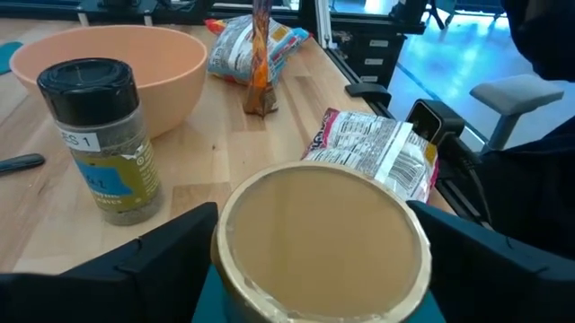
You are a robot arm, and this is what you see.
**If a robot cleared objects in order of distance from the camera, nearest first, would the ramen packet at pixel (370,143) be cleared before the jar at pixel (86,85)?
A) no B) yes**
A)

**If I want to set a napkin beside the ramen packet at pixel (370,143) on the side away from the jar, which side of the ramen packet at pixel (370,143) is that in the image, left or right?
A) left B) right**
B)

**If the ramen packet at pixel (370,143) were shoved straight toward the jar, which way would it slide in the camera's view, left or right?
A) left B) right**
A)

